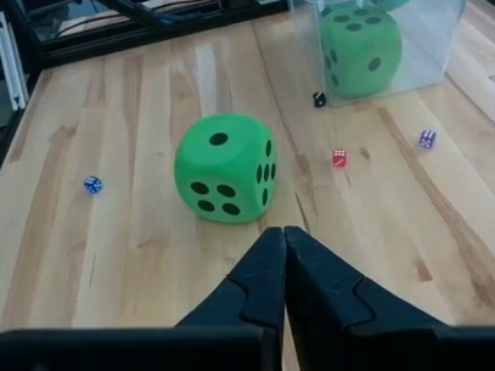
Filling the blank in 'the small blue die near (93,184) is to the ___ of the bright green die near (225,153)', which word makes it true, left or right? Left
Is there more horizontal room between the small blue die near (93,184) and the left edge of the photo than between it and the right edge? No
